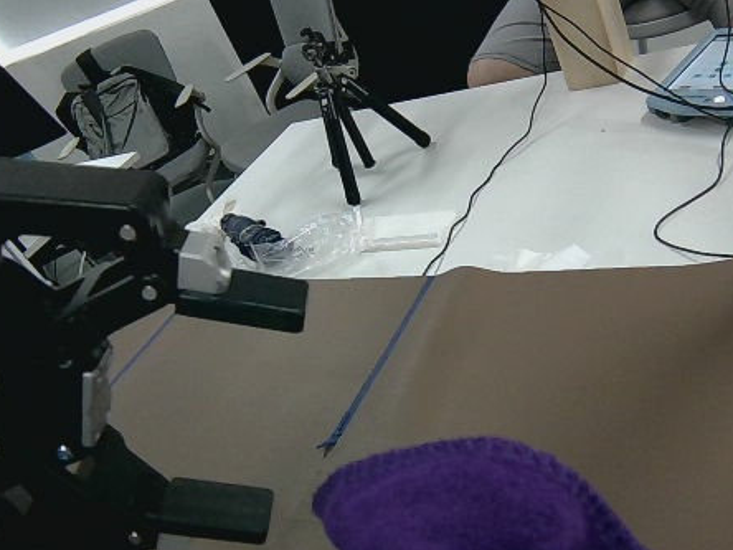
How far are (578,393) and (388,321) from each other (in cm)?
26.2

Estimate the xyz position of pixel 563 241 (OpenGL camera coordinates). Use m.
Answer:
(0.258, 0.043, -0.983)

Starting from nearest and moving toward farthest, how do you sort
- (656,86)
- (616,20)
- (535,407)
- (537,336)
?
(535,407) → (537,336) → (656,86) → (616,20)

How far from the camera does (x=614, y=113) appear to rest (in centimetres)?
117.9

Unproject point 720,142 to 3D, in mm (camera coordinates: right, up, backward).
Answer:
(473, 177, -990)

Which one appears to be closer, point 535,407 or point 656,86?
point 535,407

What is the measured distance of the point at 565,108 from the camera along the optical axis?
126.2 cm

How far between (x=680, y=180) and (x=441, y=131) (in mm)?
537

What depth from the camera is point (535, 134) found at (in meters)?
1.239

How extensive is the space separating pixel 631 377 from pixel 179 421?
501mm

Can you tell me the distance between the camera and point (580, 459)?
576 mm

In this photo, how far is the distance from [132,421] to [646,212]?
2.222ft

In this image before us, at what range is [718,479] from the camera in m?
0.508

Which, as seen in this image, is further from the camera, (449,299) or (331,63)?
(331,63)

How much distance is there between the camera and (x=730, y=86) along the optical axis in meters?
1.025

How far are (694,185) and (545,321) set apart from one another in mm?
372

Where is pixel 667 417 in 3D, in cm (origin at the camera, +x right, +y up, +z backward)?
(23.1, -10.9, -56.8)

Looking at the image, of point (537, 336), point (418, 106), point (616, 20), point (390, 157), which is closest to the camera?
point (537, 336)

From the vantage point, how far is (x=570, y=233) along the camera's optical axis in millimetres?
988

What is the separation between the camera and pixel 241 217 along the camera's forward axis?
141.0 cm

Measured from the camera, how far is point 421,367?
74.9cm

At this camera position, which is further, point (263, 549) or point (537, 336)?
point (537, 336)

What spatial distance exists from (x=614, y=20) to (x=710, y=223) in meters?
0.502
